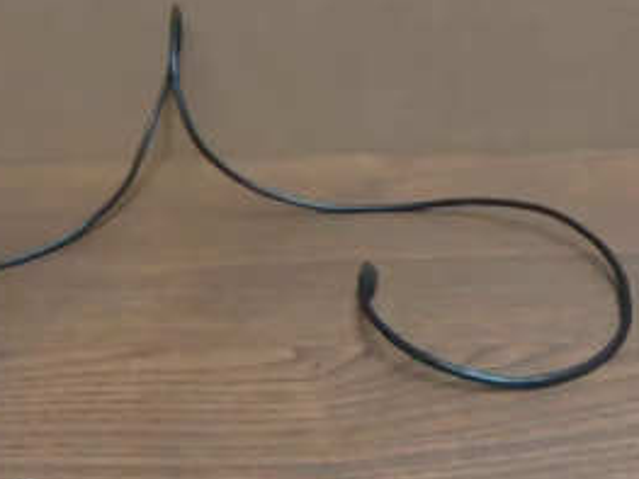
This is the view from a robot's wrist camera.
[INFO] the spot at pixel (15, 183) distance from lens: 642 millimeters.
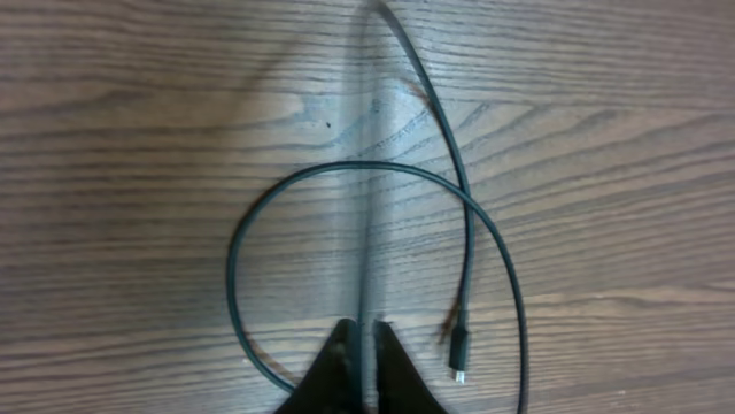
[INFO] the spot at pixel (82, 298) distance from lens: 186 millimeters.
